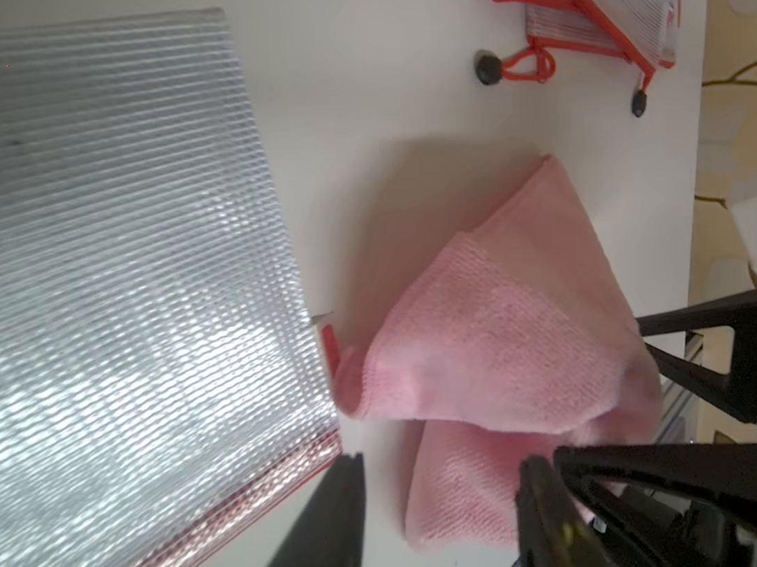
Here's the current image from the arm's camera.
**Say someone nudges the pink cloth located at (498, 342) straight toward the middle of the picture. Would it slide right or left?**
left

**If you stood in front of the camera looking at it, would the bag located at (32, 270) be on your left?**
no

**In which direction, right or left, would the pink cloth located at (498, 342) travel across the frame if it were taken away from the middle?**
right

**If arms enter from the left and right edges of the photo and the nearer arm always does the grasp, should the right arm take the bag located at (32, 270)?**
no

